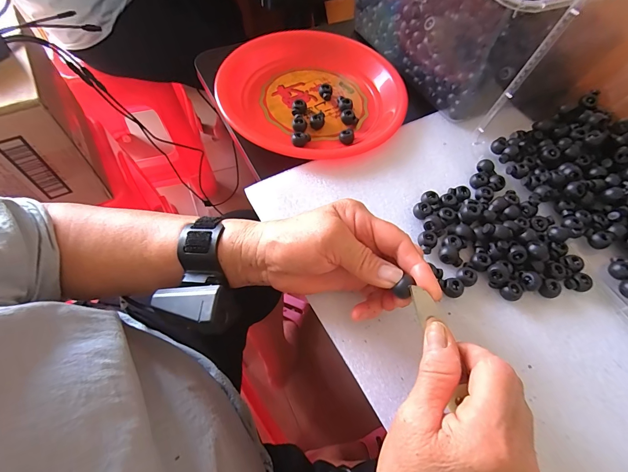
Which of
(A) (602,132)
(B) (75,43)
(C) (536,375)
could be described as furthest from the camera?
(B) (75,43)

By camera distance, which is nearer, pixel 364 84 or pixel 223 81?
pixel 223 81

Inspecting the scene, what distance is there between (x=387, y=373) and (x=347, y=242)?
11.3 cm

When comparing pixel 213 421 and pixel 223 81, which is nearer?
pixel 213 421

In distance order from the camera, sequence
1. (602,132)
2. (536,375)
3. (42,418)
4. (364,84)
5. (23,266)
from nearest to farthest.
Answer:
(42,418), (23,266), (536,375), (602,132), (364,84)

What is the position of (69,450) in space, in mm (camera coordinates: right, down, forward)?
(-131, 114, 175)

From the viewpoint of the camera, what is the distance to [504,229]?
308 millimetres

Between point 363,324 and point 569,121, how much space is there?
0.345 meters

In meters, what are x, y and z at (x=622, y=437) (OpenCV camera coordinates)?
(0.234, 0.153, 0.249)

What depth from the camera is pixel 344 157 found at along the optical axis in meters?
0.362

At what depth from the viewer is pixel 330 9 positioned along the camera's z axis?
0.621m

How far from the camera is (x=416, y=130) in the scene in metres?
0.404

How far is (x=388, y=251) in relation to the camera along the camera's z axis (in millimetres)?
246

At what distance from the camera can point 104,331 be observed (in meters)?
0.246

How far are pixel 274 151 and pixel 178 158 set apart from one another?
0.824 m

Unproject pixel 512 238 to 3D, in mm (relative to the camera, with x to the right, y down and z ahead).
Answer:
(190, 3, 313)

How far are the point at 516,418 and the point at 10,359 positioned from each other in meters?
0.279

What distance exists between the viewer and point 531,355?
0.904 feet

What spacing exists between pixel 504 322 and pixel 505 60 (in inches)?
12.04

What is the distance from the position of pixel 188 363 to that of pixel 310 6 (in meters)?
0.634

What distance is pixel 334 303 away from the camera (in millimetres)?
287

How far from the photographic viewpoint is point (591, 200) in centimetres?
34.0

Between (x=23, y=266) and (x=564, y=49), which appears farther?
(x=564, y=49)
